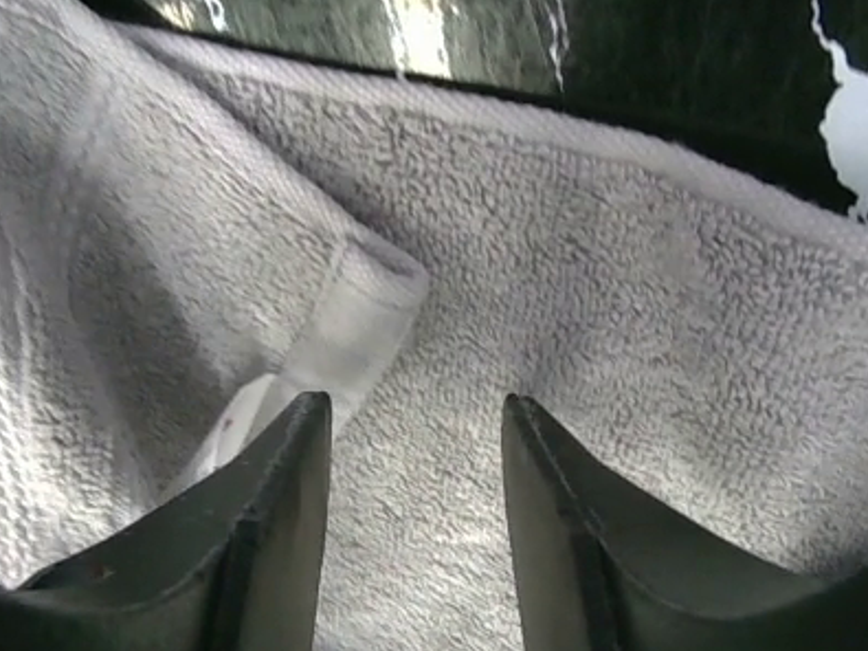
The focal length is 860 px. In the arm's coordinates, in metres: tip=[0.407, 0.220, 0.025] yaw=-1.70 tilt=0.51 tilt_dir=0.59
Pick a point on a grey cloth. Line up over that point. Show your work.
Grey cloth: pixel (104, 218)
Spot straight below the gripper: (437, 378)
Error right in the image ≈ -0.063 m
Error up in the image ≈ 0.027 m
Image right, in the arm's axes = (cos(yaw), sin(yaw)) = (cos(-1.70), sin(-1.70)) = (-0.129, -0.992)
Image up, in the arm's axes = (-sin(yaw), cos(yaw)) = (0.992, -0.129)
Move = error right · image right + error up · image up = -0.063 · (-0.129, -0.992) + 0.027 · (0.992, -0.129) = (0.035, 0.059) m
Goal = tip + move = (0.407, 0.220) + (0.035, 0.059) = (0.442, 0.279) m
Distance to move = √(0.035² + 0.059²) = 0.069 m
Lined up before moving (within 0.02 m)? 0.069 ≥ 0.02, so no
